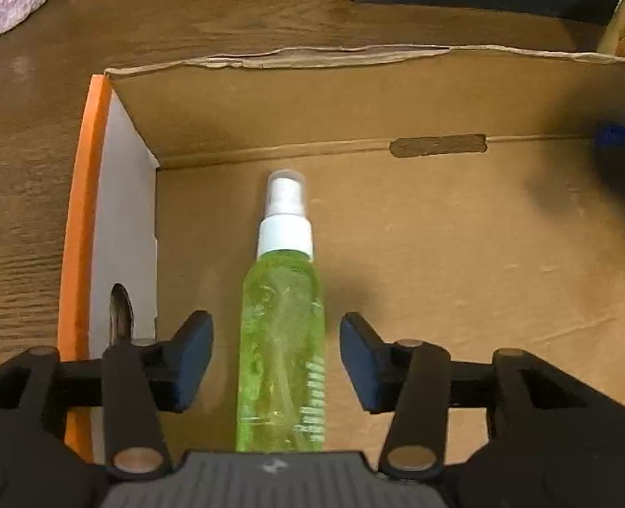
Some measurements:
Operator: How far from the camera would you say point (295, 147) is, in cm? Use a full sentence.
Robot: Point (295, 147) has a depth from the camera of 22.7 cm.
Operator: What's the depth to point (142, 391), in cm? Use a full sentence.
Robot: Point (142, 391) is at a depth of 8.2 cm.
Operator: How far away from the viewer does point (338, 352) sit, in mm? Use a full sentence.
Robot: The depth of point (338, 352) is 194 mm.
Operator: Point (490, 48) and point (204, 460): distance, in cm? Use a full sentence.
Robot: The estimated distance from point (204, 460) to point (490, 48) is 19.7 cm.
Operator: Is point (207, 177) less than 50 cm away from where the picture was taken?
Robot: Yes.
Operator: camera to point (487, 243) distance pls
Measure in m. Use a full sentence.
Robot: Measured from the camera, point (487, 243) is 0.222 m away.
